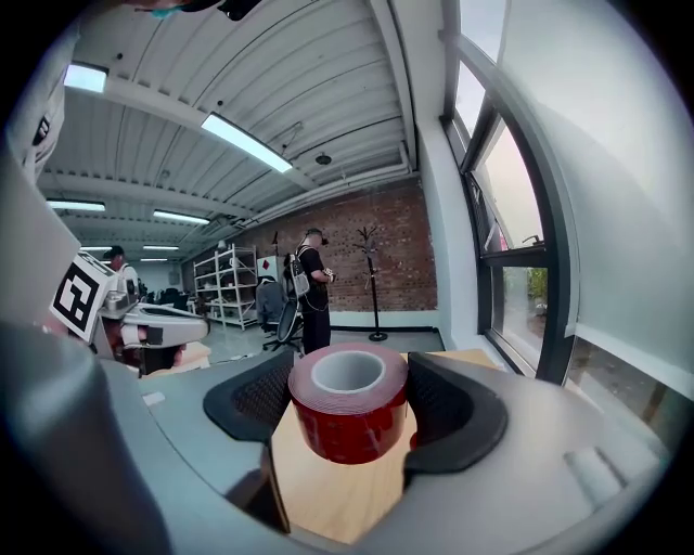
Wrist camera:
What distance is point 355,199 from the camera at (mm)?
From the viewpoint of this photo, point 355,199 is 2843 millimeters away.
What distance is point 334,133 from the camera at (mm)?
From the viewpoint of this photo, point 334,133 is 1786 millimeters away.
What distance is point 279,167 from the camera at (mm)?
From the viewpoint of this photo, point 279,167 is 1838 millimeters away.
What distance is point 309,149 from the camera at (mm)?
From the viewpoint of this photo, point 309,149 is 2030 millimeters away.
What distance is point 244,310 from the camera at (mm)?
From the viewpoint of this photo, point 244,310 is 3857 millimeters away.
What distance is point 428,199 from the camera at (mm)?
From the viewpoint of this photo, point 428,199 is 1982 millimeters away.
